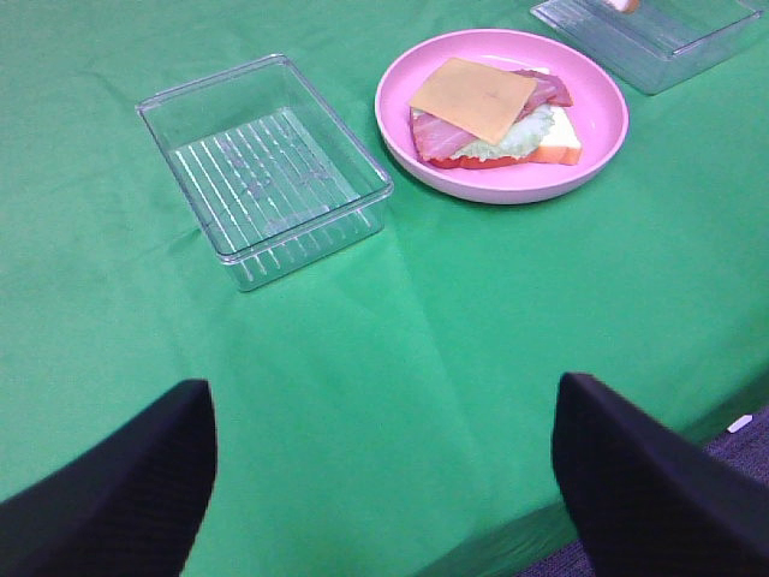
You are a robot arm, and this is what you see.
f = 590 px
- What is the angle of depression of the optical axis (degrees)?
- approx. 55°
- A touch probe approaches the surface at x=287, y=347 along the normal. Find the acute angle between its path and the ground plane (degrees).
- approx. 90°
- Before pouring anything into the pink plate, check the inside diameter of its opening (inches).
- approx. 7.7 inches
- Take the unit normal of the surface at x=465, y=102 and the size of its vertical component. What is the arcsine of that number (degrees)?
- approx. 89°
